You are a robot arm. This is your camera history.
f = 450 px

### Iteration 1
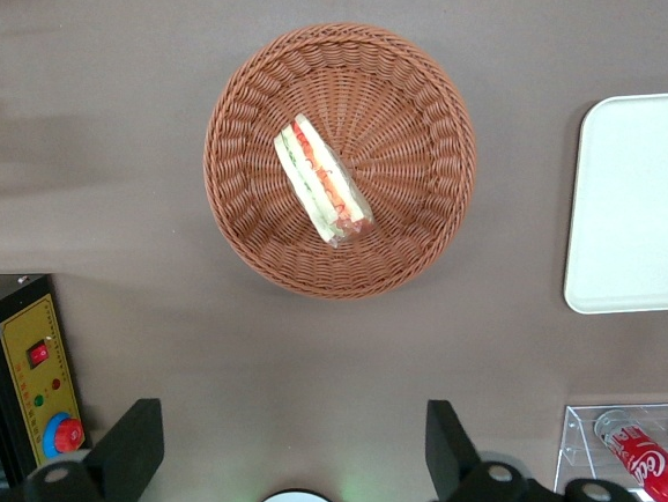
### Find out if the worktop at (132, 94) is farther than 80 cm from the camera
no

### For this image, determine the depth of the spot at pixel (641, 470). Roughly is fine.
54 cm

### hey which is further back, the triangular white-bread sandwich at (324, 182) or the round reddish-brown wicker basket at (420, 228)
the round reddish-brown wicker basket


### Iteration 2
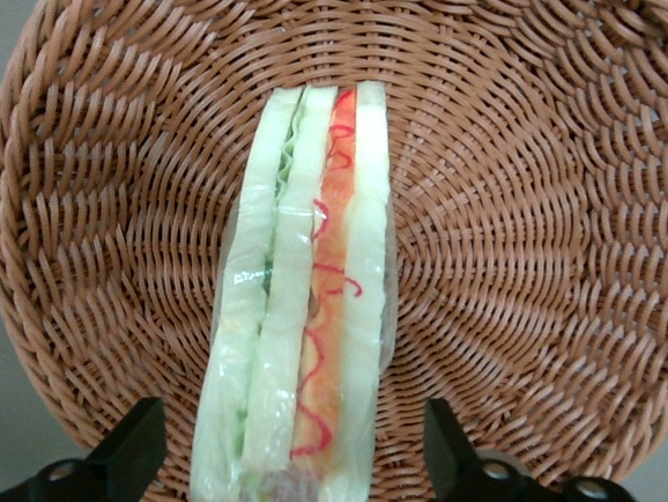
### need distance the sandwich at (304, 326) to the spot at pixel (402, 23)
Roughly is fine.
14 cm

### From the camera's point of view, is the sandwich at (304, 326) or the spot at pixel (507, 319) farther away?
the spot at pixel (507, 319)

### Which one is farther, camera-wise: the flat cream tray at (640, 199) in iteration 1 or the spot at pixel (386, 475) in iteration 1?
the spot at pixel (386, 475) in iteration 1

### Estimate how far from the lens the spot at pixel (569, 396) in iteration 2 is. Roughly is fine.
21 cm

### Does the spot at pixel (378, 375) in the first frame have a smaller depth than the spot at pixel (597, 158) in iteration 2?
no

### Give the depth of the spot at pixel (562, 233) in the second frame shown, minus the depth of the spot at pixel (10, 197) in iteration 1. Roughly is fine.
-34 cm

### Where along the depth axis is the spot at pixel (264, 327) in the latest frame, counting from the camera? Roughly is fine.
13 cm

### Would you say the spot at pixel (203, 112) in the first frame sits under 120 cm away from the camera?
yes

